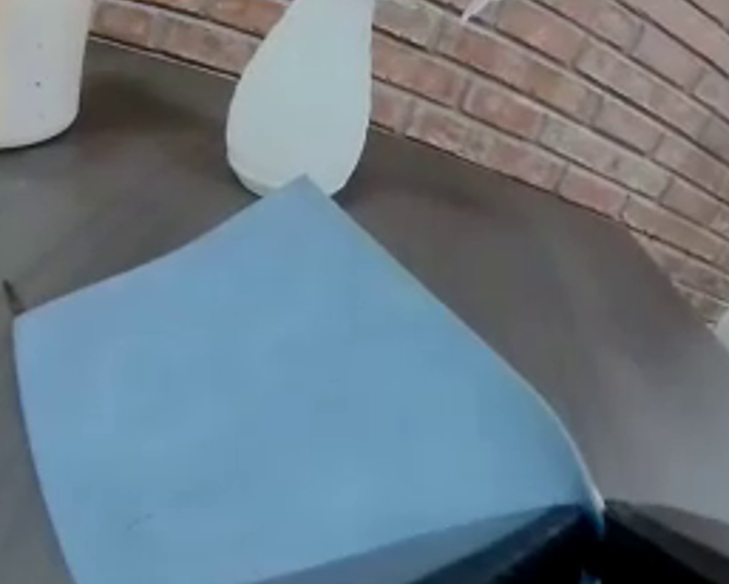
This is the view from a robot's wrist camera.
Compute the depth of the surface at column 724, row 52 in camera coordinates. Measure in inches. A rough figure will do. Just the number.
17
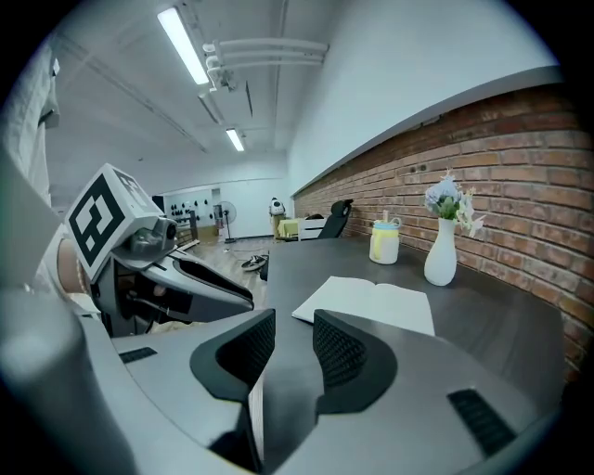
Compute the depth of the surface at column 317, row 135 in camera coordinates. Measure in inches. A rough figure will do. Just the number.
63
